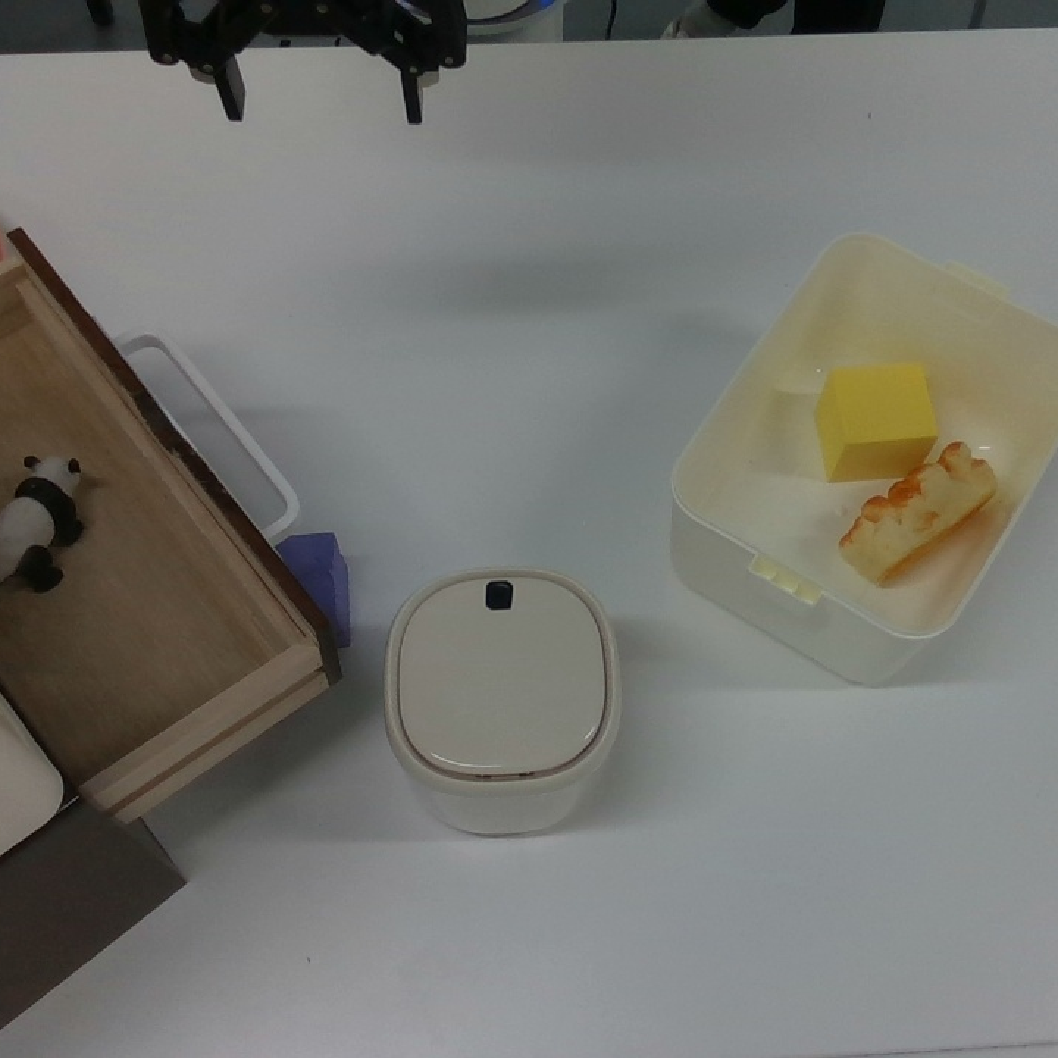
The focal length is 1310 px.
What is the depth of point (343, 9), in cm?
59.7
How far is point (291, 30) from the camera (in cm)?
61.5
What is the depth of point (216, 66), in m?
0.638
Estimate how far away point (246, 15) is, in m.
0.596
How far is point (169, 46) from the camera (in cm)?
62.5
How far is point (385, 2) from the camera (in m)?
0.624
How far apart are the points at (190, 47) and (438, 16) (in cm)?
12.6
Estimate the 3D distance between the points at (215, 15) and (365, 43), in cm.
8.0
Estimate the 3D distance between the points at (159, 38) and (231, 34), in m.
0.038
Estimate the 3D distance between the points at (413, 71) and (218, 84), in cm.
9.9
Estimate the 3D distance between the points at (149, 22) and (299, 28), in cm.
6.9
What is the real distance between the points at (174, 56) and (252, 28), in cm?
4.9
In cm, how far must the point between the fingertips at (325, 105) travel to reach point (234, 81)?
4.7
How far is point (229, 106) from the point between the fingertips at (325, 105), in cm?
4.9
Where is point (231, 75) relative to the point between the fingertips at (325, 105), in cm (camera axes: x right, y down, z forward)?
-4.3, -0.7, -2.3
